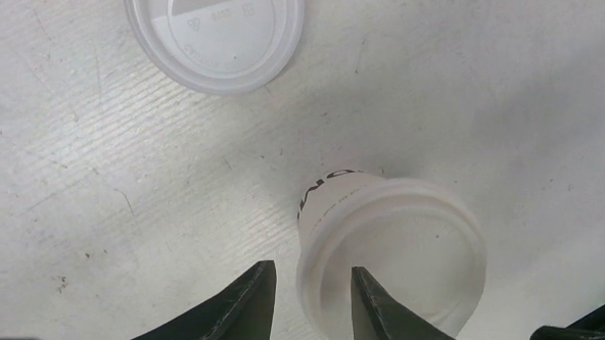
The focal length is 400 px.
### Can you confirm the jaws are lined up with the white paper cup at (403, 229) to within 1.6 cm? Return a boolean.
false

### Work out how far left or right the white lid at (221, 35) is from the claw. Report lengths in cm.
The horizontal offset in the image from the tool tip to the white lid at (221, 35) is 5.6 cm to the left.

### Along the gripper's pointing direction, would the white lid at (221, 35) lie beyond a 30 cm advance? Return a boolean.
false

